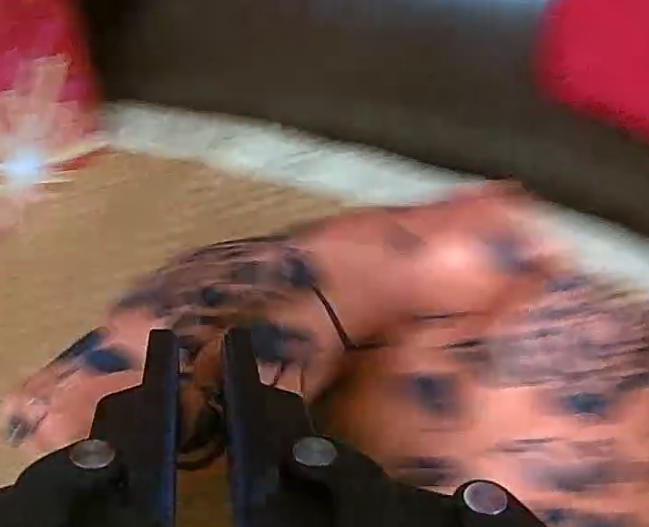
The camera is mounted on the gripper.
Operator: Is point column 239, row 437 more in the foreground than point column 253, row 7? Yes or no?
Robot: Yes
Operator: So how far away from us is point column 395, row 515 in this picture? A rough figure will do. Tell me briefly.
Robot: Close to 7cm.
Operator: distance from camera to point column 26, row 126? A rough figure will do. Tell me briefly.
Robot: 24cm, roughly.
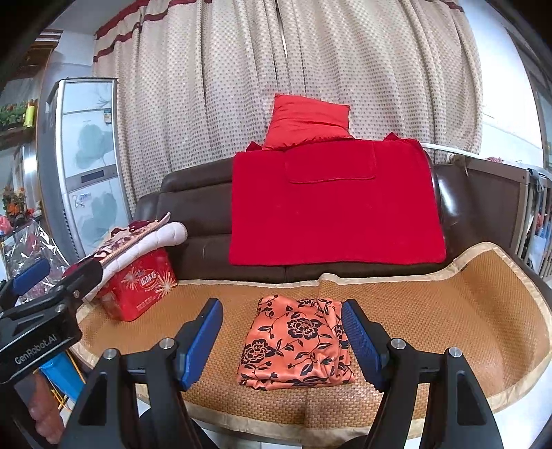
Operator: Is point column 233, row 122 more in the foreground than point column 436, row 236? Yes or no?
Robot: No
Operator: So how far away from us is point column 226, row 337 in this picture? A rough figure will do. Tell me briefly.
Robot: Close to 53cm.
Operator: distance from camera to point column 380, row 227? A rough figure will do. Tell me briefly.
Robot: 76cm, roughly.
